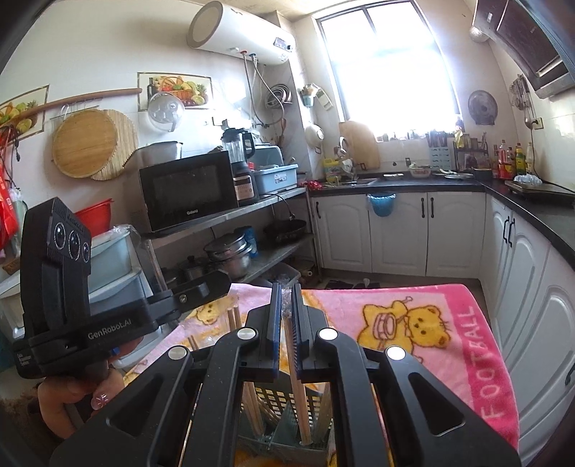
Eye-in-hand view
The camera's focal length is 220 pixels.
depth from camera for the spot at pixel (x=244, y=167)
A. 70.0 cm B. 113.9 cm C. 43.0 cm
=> B.
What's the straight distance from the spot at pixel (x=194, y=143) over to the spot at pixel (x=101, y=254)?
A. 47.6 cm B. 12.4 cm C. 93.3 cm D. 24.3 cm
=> C.
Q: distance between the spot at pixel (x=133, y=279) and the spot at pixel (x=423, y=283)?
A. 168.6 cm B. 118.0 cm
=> A.
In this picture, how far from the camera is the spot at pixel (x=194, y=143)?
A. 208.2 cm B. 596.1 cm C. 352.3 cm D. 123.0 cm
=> D.
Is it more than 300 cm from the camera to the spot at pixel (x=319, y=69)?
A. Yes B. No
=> B.
